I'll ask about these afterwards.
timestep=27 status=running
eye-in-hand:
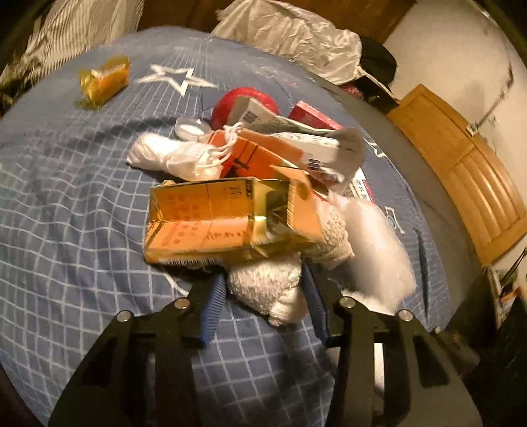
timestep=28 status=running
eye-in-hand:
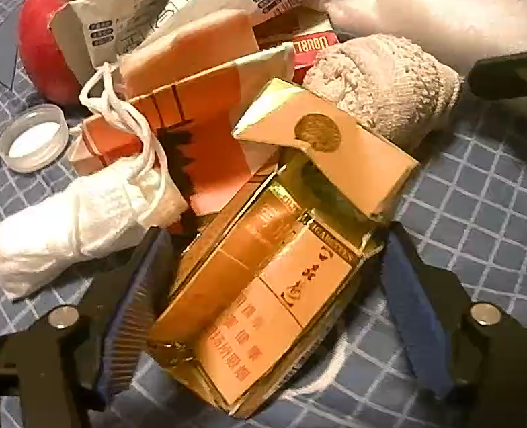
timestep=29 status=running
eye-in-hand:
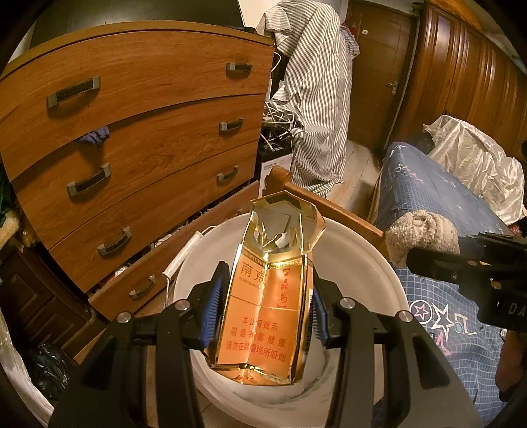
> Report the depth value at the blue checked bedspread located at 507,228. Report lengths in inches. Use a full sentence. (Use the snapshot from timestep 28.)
From the lens, the blue checked bedspread located at 507,228 is about 5.5 in away.
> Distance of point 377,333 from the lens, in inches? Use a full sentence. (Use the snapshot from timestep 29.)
Point 377,333 sits 2.3 in from the camera.
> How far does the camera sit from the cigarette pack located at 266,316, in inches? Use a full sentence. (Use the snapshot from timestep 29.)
The depth of the cigarette pack located at 266,316 is 3.5 in.
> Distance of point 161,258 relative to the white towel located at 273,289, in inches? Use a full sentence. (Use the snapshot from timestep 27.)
A straight line from the white towel located at 273,289 to point 161,258 would be 2.5 in long.
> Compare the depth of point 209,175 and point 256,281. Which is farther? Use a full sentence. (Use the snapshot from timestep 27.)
Comparing point 256,281 and point 209,175, the more distant object is point 209,175.
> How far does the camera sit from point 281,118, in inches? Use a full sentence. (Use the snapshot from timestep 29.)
The camera sees point 281,118 at a depth of 32.2 in.
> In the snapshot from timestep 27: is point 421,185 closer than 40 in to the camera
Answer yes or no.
Yes
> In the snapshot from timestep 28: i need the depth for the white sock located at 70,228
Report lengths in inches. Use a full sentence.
The white sock located at 70,228 is at a depth of 5.0 in.
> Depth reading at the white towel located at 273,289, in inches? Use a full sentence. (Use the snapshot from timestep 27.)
Relative to the camera, the white towel located at 273,289 sits at a depth of 4.0 in.
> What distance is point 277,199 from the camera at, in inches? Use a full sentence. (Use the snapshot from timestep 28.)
Measured from the camera, point 277,199 is 4.4 in away.
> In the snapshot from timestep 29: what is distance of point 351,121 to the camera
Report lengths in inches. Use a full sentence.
Looking through the camera, point 351,121 is about 84.7 in away.
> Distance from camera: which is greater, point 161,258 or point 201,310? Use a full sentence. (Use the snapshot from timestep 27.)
Of the pair point 161,258 and point 201,310, the one farther out is point 161,258.
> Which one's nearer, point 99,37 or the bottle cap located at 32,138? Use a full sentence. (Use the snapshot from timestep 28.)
The nearer to the camera, of point 99,37 and the bottle cap located at 32,138, is point 99,37.
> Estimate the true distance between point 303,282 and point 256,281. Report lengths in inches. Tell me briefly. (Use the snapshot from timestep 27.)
Straight-line distance, point 303,282 to point 256,281: 1.0 in.
